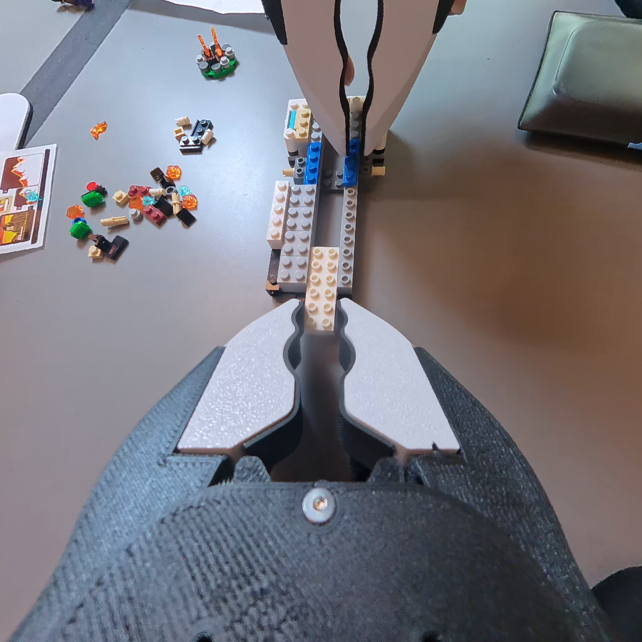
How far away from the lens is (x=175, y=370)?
15.2 centimetres

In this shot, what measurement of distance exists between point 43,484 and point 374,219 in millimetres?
232

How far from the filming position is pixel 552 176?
16.3 centimetres

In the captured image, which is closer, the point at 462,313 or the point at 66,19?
the point at 462,313

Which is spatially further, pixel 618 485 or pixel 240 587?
pixel 618 485

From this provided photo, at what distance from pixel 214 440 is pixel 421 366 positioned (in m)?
0.06

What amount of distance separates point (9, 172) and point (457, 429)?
341 mm

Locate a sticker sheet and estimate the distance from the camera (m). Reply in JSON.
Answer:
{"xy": [20, 198], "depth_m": 0.201}

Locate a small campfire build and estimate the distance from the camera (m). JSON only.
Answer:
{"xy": [217, 59], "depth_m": 0.220}

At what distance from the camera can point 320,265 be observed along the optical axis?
146 mm

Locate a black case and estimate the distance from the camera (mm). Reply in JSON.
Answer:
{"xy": [590, 76], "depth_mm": 162}

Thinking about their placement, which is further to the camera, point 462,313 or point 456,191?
point 456,191

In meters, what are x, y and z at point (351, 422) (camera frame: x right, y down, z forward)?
(0.008, 0.026, 0.070)

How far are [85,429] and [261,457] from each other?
139 millimetres

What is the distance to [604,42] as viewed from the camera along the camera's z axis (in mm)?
168

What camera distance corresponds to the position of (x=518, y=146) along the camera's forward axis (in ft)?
0.56

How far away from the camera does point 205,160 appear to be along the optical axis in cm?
19.7

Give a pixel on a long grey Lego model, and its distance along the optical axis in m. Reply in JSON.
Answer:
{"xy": [300, 239], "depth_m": 0.150}

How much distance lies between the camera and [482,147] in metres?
0.17

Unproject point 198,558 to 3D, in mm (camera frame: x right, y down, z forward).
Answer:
(-20, 38, 43)

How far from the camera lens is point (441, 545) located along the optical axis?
4.5 cm

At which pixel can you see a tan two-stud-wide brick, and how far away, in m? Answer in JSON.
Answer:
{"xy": [321, 278], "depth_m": 0.145}
